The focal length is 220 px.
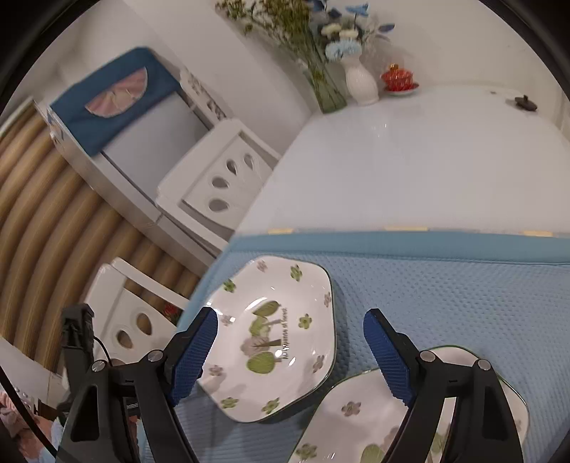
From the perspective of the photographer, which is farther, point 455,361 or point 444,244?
point 444,244

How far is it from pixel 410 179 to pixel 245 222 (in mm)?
319

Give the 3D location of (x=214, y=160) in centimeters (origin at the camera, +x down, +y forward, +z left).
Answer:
(-23.3, 50.1, 18.2)

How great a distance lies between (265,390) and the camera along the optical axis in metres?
0.19

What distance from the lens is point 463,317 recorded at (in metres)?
0.14

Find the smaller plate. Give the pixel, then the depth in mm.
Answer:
(356, 420), 137 mm

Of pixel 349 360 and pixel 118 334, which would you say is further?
pixel 118 334

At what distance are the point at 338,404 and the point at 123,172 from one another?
97.1cm

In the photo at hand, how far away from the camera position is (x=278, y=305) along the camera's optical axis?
256 mm

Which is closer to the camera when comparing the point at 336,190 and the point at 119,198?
the point at 336,190

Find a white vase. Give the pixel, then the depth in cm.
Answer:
(361, 84), 46.1 cm

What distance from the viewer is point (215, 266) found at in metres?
0.37

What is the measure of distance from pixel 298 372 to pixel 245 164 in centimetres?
53.7

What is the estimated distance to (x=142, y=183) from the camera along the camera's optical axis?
28.80 inches

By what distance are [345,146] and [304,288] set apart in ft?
1.12

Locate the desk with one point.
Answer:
[427, 160]

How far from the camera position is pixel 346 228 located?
0.938 feet

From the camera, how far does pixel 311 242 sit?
0.28 m

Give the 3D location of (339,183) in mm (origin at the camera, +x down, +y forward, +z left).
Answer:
(-117, 354, -90)

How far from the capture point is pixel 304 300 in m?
0.24
